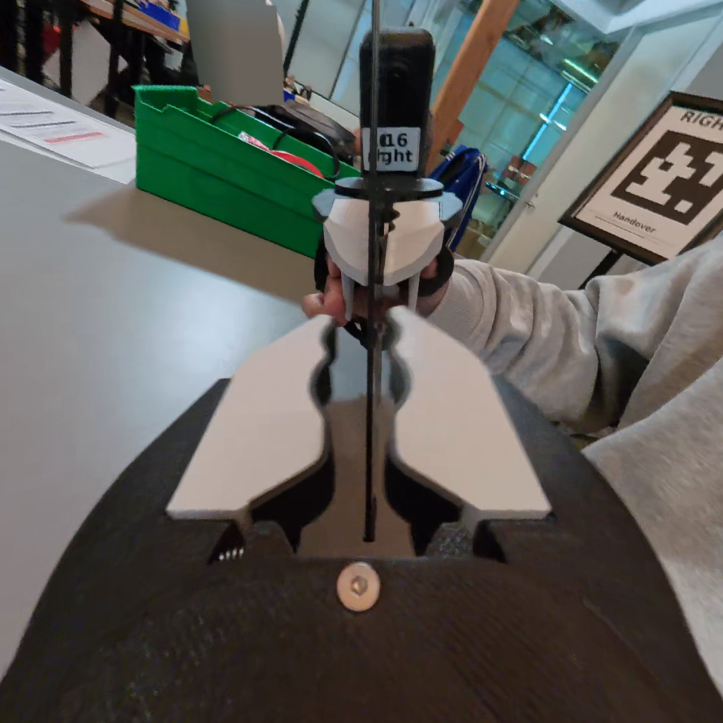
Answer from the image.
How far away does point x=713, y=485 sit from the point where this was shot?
23.7 cm
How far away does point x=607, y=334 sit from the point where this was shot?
36.2 cm
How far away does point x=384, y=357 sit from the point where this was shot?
36.5 cm
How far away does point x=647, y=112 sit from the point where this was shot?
254.5 cm
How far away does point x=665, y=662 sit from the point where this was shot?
4.9 cm
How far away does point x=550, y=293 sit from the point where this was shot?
39.4 cm
